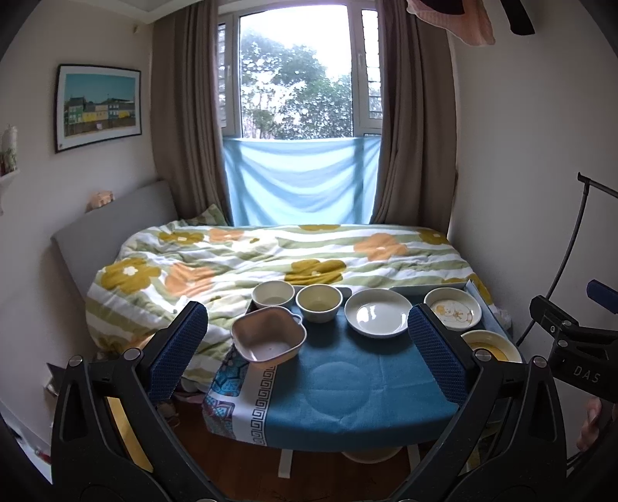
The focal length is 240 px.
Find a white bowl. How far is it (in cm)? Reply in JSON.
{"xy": [273, 294], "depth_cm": 64.2}
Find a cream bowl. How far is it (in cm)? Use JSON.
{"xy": [319, 302], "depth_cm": 61.2}
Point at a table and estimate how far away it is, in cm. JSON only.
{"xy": [348, 402], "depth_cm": 36.0}
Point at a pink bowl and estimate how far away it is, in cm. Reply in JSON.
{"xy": [269, 340], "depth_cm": 51.8}
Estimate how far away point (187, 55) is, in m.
1.154
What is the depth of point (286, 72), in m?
1.436
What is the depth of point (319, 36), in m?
1.294
